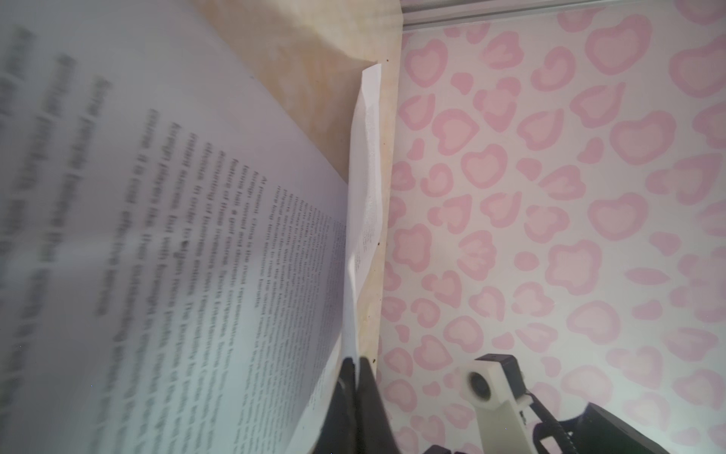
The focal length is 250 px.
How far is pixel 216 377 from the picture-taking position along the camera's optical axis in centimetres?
10.1

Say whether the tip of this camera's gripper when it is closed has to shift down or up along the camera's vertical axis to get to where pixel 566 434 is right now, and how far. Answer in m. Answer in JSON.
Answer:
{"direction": "down", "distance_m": 0.131}

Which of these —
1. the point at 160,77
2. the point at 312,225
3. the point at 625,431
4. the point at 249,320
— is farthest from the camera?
the point at 625,431

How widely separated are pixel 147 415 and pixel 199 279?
0.039 m

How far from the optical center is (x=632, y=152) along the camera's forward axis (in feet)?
1.239

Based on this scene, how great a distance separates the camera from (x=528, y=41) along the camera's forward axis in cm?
39.7

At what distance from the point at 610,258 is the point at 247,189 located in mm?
552

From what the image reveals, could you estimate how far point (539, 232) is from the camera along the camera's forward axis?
434 mm

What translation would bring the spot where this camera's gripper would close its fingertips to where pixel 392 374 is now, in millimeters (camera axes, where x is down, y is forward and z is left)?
(252, 462, -87)

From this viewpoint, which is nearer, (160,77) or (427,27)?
(160,77)

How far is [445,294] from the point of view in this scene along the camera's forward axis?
49.7 centimetres

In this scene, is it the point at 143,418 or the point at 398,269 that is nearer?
the point at 143,418

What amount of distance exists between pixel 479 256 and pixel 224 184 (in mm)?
474

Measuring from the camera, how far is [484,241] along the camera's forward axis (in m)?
0.463

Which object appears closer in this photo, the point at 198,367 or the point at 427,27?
the point at 198,367

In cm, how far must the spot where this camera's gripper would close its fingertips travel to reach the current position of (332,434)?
3.4

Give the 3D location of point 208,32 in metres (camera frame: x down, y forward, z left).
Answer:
(-0.058, 0.081, 0.046)

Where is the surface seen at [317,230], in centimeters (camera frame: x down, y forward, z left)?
(0.3, 17.2, 2.5)

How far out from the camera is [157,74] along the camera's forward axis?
0.068 metres

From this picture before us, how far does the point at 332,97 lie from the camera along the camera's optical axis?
6.74 inches

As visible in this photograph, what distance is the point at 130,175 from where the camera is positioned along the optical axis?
65mm

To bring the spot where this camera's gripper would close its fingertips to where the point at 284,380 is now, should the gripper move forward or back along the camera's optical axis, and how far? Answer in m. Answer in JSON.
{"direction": "forward", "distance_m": 0.058}

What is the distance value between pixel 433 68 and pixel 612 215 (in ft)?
1.196

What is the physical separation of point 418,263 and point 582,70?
38.2cm

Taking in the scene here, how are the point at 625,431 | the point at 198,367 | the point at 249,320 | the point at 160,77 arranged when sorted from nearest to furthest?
the point at 160,77, the point at 198,367, the point at 249,320, the point at 625,431

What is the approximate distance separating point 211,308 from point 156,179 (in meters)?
0.047

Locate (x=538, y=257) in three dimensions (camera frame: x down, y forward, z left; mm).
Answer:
(50, 441, -322)
